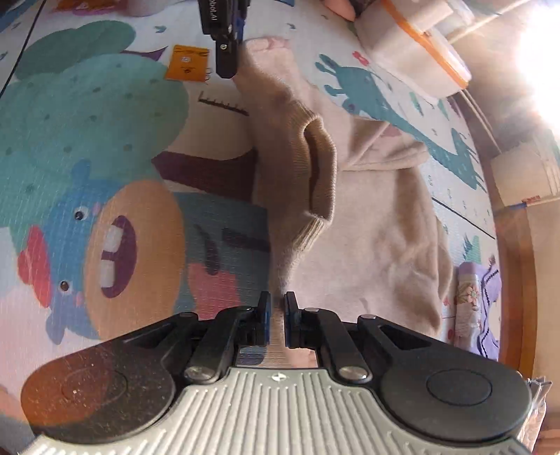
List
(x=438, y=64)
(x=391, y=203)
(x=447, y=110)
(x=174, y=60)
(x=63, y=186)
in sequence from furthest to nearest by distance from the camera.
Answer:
(x=447, y=110) → (x=438, y=64) → (x=391, y=203) → (x=174, y=60) → (x=63, y=186)

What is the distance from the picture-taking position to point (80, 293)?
7.80 inches

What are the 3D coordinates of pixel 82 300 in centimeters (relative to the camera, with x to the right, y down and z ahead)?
(-18.9, 6.3, 19.8)

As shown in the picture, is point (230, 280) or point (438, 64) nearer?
point (230, 280)

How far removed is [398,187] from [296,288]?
273mm

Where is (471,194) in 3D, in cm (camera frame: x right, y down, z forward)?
(62.9, -13.4, 65.7)

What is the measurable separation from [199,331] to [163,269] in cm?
18.4

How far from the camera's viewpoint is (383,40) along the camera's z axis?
0.50 meters

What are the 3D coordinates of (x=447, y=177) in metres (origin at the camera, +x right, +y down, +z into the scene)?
(0.464, -0.157, 0.581)

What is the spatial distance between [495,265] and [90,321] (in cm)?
82.1

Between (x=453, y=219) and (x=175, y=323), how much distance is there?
2.193ft

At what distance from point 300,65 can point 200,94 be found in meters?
0.22

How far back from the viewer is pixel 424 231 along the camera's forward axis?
385 mm

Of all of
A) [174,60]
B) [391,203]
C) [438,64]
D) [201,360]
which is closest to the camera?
[201,360]

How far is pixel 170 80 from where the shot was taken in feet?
0.95

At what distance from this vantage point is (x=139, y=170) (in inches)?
9.89

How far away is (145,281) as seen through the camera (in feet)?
0.76

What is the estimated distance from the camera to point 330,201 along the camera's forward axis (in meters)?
0.15

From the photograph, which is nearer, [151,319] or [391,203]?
[151,319]

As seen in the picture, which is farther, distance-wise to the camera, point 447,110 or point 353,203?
point 447,110

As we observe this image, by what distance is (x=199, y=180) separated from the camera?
0.28 metres

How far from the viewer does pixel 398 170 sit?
42.6 cm

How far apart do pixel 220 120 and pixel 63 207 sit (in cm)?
21.7
